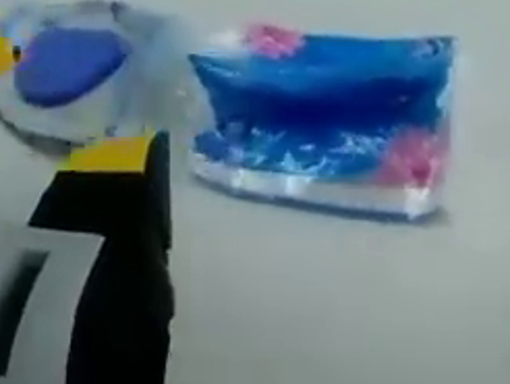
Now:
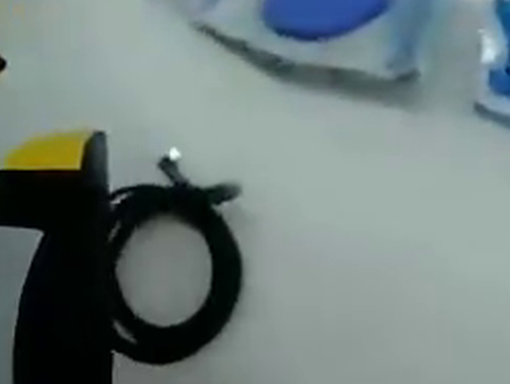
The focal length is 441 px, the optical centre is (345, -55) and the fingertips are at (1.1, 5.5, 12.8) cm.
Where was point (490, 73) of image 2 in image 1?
[196, 138]
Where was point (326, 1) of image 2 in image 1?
[65, 62]
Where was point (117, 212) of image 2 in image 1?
out of view
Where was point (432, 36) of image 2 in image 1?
[147, 97]
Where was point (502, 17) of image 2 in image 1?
[201, 74]
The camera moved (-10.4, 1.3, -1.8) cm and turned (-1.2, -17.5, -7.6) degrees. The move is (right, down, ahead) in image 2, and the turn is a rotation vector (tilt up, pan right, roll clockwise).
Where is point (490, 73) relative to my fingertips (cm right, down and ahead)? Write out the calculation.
Match in image 1: (196, 138)
Lens distortion: too large to triangulate
Estimated depth ≈ 23.2 cm
Right of the camera ≈ 8.2 cm
Down from the camera ≈ 7.2 cm
From the fingertips = (right, down, depth) - fingertips = (8.2, 7.2, 23.2) - (1.1, 5.5, 12.8) = (7.1, 1.7, 10.4) cm
Is that point where the fingertips would close? no
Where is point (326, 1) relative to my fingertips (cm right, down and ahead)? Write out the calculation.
Match in image 1: (65, 62)
Lens distortion: too large to triangulate
Estimated depth ≈ 32.3 cm
Right of the camera = (x - centre x) · depth / focal length = (326 - 345) · 32.3 / 441 = -1.4 cm
Down from the camera = (y - centre y) · depth / focal length = (1 - (-55)) · 32.3 / 441 = 4.1 cm
From the fingertips = (right, down, depth) - fingertips = (-1.4, 4.1, 32.3) - (1.1, 5.5, 12.8) = (-2.5, -1.4, 19.5) cm
Is that point where the fingertips would close? no
